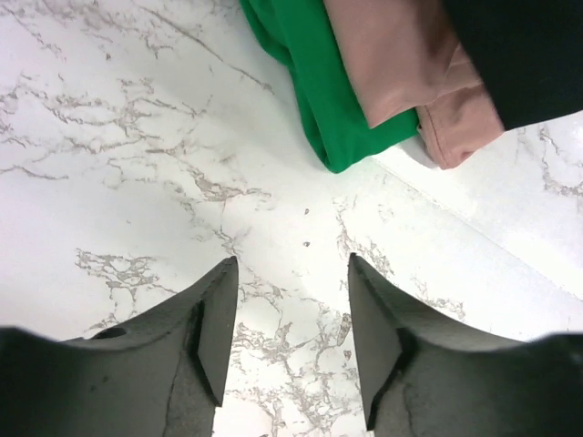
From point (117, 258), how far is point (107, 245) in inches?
0.42

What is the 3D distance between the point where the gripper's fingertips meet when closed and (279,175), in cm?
9.9

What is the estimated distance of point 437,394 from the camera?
0.057m

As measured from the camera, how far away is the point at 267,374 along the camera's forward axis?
26.2 cm

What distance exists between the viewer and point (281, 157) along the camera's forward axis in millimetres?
233

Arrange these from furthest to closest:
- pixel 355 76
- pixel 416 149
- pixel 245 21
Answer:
pixel 416 149, pixel 245 21, pixel 355 76

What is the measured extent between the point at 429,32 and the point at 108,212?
0.689ft

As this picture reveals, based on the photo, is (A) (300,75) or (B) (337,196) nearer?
(A) (300,75)

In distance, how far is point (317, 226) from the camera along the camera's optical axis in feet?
0.805

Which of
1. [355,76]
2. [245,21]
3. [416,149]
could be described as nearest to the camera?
[355,76]

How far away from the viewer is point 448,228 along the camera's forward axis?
0.854ft

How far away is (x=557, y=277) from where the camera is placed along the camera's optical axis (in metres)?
0.283

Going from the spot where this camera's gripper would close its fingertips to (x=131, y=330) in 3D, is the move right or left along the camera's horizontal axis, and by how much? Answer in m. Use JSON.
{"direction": "left", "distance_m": 0.034}

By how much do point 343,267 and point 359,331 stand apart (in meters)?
0.135

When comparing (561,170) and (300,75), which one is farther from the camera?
(561,170)

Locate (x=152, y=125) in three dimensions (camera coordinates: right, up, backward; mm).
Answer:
(-88, 58, -218)

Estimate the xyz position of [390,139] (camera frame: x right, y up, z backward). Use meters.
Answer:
(0.058, 0.050, -0.221)

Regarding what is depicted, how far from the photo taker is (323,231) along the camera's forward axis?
0.811ft

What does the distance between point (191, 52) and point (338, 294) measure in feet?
0.610

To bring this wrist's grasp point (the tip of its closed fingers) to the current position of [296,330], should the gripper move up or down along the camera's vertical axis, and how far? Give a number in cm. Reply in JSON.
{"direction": "down", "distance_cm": 6.2}

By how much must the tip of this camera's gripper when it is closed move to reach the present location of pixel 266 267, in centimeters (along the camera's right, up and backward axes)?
(-1.9, -1.4, -9.7)

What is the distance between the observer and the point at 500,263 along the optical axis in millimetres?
273

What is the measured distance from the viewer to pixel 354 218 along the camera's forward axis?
0.249 meters

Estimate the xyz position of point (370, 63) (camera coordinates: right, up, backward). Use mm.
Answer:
(38, 81, -184)

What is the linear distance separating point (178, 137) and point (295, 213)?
0.089 metres

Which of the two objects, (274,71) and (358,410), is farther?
(358,410)

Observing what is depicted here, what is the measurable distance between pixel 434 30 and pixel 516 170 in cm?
13.8
